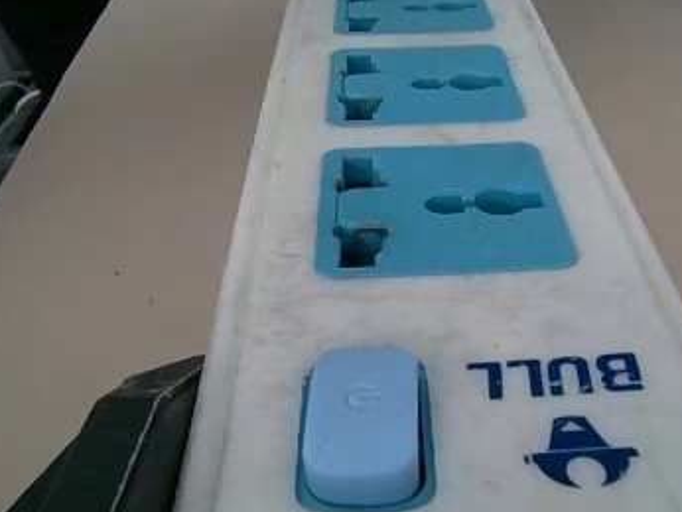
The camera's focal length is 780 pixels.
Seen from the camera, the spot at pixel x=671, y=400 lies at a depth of 70 millimeters.
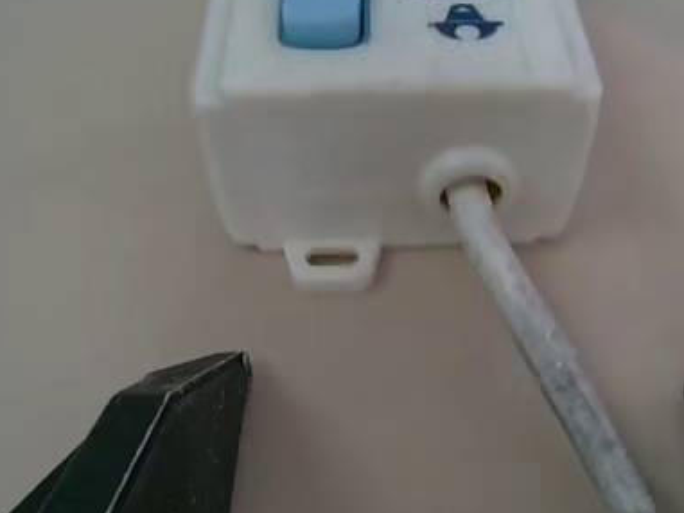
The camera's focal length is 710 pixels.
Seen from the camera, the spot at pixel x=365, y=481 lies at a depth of 93 millimeters.
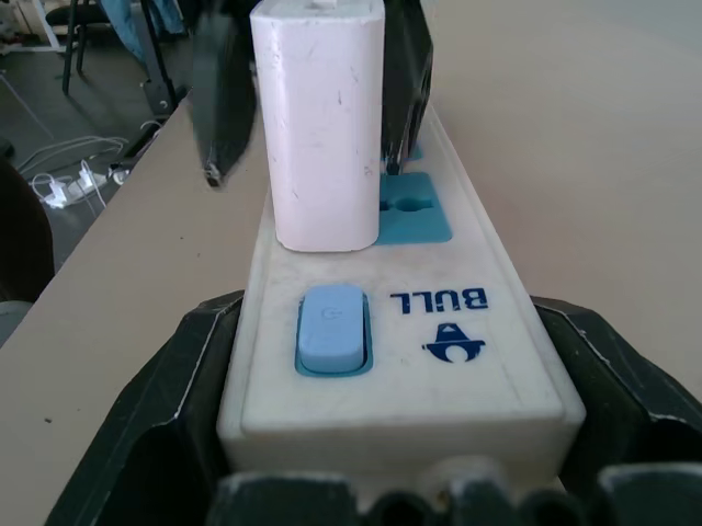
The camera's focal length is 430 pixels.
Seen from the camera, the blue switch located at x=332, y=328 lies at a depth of 71 millimeters.
